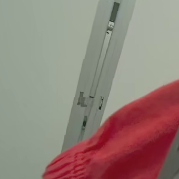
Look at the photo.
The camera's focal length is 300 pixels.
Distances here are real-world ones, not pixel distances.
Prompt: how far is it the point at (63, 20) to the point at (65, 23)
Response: 0.008 meters

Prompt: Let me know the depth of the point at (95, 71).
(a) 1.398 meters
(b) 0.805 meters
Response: b

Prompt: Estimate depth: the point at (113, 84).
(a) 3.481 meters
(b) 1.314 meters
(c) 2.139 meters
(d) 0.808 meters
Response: d

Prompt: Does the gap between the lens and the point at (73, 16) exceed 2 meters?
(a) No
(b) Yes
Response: a

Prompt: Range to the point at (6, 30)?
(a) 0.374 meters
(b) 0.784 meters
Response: b

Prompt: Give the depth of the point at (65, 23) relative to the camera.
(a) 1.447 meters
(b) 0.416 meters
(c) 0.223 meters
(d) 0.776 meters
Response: d

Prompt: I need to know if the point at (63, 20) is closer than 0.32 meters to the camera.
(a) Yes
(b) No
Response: b

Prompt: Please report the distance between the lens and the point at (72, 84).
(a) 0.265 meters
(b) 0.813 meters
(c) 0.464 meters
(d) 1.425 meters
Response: b

